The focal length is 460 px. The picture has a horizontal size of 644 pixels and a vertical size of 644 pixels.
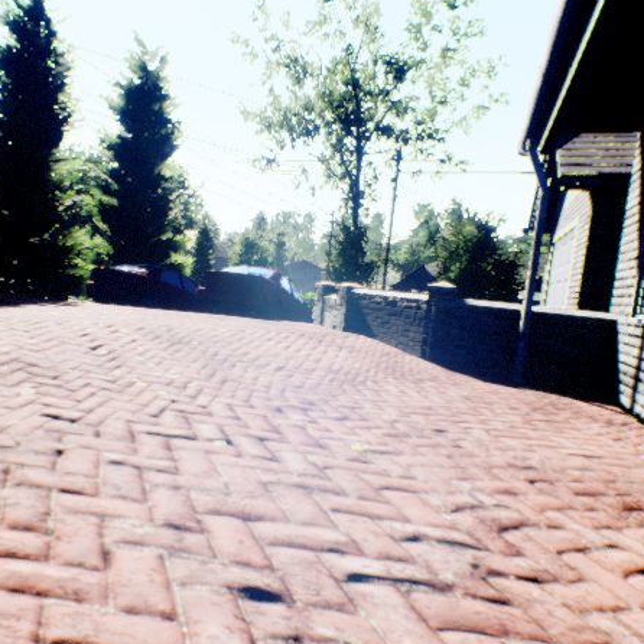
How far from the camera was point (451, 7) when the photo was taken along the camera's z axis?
28.9m

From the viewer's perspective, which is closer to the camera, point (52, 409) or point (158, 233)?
point (52, 409)

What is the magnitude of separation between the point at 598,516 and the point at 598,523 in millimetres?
103

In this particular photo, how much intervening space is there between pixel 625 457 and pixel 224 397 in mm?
3171

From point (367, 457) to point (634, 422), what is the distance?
3645 mm

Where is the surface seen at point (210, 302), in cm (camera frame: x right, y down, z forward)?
(-268, -45, 1078)

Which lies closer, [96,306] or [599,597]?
[599,597]

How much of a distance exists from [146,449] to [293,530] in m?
1.07

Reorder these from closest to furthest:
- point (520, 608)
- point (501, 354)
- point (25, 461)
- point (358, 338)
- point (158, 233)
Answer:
point (520, 608) < point (25, 461) < point (501, 354) < point (358, 338) < point (158, 233)

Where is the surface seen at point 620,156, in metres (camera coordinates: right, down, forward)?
(5.45, -3.04, 8.92)

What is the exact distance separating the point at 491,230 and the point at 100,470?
1996 cm

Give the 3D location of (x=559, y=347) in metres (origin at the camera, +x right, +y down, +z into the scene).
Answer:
(3.21, 0.35, 6.53)

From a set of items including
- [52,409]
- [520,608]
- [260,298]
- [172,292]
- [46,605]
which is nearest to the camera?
[46,605]

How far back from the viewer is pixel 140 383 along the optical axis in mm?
3755

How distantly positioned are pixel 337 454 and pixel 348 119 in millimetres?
32616

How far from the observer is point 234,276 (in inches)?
424

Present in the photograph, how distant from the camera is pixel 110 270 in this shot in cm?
1258

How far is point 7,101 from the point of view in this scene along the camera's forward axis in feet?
44.7

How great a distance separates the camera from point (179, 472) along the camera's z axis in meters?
2.34

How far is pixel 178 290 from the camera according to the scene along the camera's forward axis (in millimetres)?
13968

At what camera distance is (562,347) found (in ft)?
21.4

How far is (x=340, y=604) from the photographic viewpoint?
156 cm

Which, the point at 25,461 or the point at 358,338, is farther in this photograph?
the point at 358,338
